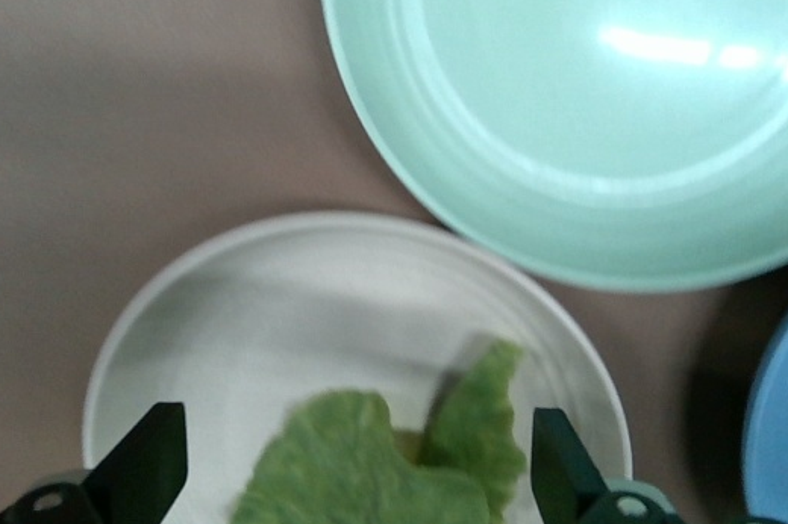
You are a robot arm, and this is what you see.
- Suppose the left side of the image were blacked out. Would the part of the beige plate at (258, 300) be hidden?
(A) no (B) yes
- B
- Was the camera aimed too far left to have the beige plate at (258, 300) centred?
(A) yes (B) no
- B
